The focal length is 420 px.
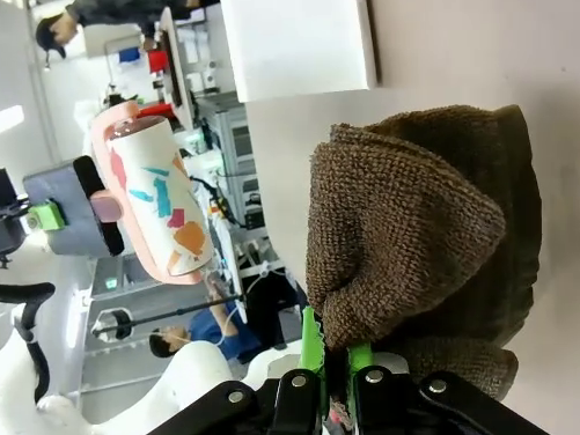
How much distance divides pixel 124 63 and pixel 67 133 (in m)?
1.198

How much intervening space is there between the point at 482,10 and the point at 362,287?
0.166 m

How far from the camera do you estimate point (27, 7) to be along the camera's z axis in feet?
14.455

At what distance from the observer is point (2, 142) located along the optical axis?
3313mm

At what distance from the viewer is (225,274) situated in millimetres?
2629

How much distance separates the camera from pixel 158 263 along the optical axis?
0.892 ft

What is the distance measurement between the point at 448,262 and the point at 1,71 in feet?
15.690

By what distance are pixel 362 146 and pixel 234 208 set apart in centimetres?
207.4

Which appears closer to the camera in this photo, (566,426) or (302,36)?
(566,426)

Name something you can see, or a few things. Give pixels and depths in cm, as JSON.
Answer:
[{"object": "cloth", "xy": [420, 231], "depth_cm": 10.2}, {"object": "lint roller", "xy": [160, 203], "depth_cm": 25.0}]

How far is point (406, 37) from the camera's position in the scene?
256mm

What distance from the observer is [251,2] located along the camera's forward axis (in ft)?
0.961

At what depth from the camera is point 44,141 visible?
15.101 ft

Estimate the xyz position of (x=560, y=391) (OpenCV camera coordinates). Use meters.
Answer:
(0.153, 0.096, 0.187)

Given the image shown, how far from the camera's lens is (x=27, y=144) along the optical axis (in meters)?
3.965

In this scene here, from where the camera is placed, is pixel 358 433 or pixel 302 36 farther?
pixel 302 36

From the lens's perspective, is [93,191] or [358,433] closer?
[358,433]

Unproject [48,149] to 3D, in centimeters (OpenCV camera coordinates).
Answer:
(-306.0, -86.1, 471.3)
